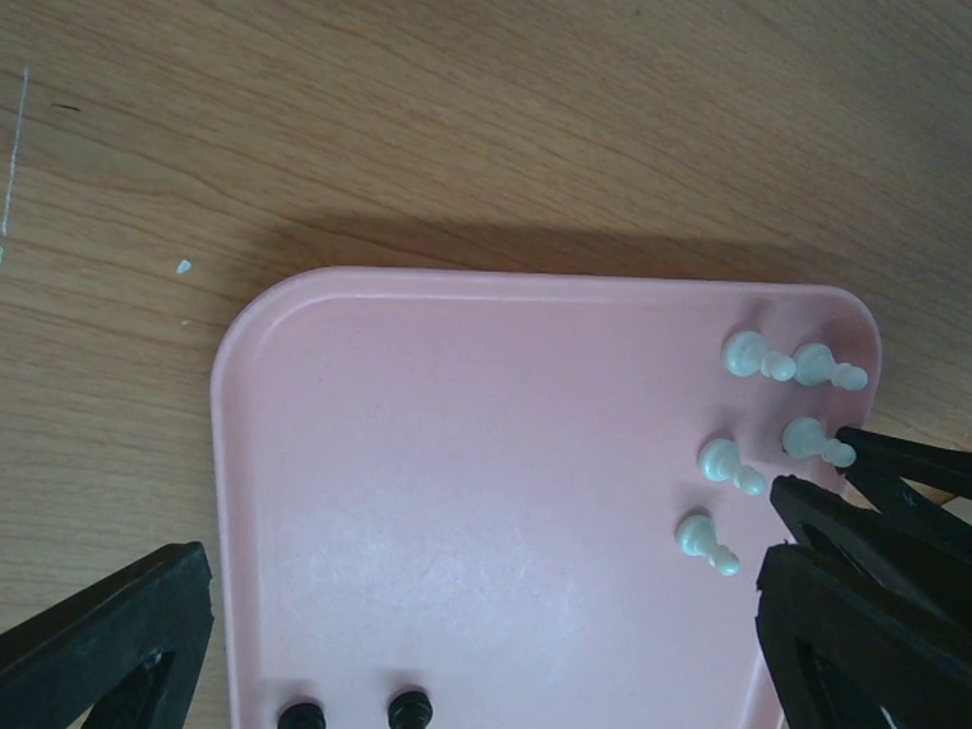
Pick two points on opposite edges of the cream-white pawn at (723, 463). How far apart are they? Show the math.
True span: about 2.2 cm
Edges: (706, 443), (749, 494)
Span in the image = sqrt((749 - 706)^2 + (494 - 443)^2) = 67 px
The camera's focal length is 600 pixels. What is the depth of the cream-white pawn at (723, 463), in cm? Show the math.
Depth = focal length * true span / span in the image = 600 * 2.2 / 67 = 19.7 cm
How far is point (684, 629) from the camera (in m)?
0.24
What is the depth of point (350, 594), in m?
0.19
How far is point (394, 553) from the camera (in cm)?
19.1
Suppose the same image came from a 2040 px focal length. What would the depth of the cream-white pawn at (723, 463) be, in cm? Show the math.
Depth = focal length * true span / span in the image = 2040 * 2.2 / 67 = 67.0 cm
